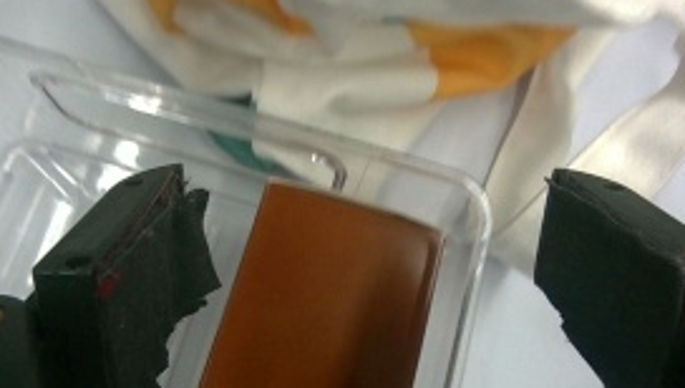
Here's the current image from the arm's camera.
Which of the spot at pixel (x=107, y=381) or the spot at pixel (x=243, y=293) is the shorter distance from the camera? -> The spot at pixel (x=107, y=381)
30 cm: is the spot at pixel (x=426, y=56) farther than that from the camera? -> No
Looking at this photo, what's the depth of the spot at pixel (x=260, y=180)? No need to be exact. -> Roughly 20 cm
What is the Euclidean distance between the spot at pixel (x=243, y=293) and the spot at pixel (x=260, y=180)? No need to be exact. -> Roughly 8 cm
What distance separates the spot at pixel (x=361, y=114) from the camera? No need to be exact. -> Roughly 18 cm
depth from camera for the spot at pixel (x=353, y=384)
No need to be exact. -> Roughly 13 cm
Depth to the spot at pixel (x=656, y=230), please. No need to be exact. -> Roughly 8 cm
Find the real distance, not the image one, between the spot at pixel (x=361, y=114) and the spot at pixel (x=107, y=381). No need to be exact. -> Roughly 13 cm
